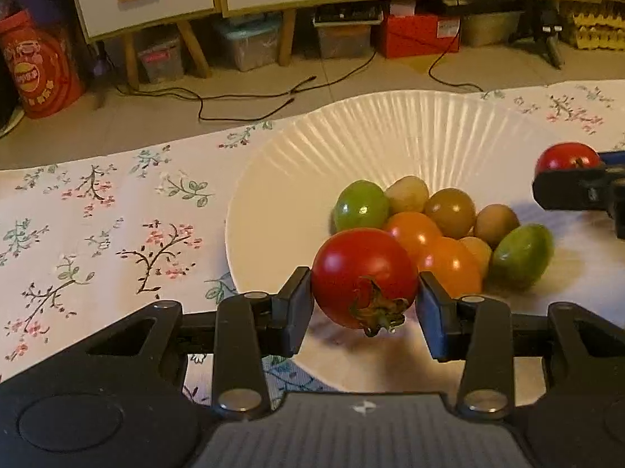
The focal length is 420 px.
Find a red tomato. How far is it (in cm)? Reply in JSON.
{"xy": [364, 275], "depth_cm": 13.0}
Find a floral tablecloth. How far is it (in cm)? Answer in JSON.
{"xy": [75, 226], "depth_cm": 24.3}
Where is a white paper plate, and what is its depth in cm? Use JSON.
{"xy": [421, 131], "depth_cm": 27.0}
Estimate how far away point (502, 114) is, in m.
0.267
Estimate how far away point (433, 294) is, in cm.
12.0
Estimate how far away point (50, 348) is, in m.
0.175
